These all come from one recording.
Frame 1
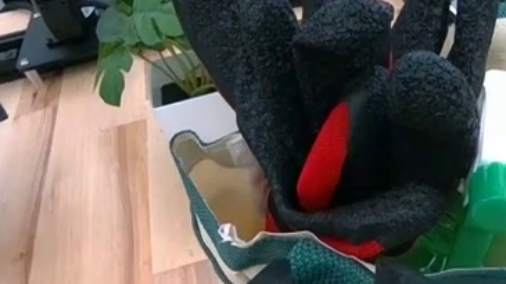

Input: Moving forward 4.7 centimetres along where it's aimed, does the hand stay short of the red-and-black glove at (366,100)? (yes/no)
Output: no
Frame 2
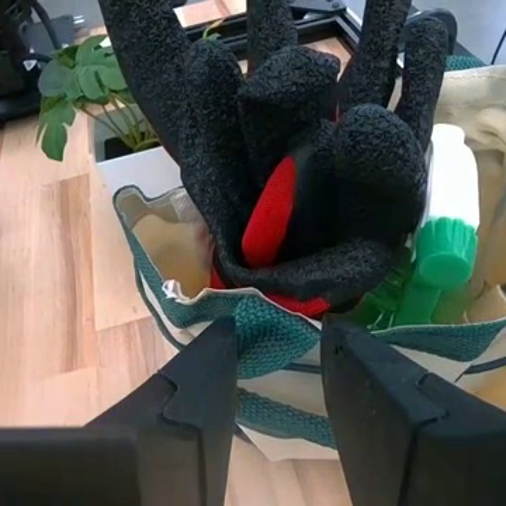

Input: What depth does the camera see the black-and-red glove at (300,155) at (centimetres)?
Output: 12.5 centimetres
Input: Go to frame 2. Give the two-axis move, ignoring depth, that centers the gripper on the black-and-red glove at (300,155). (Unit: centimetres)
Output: 0.7 centimetres right and 3.7 centimetres up
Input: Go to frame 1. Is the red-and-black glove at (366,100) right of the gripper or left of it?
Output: right
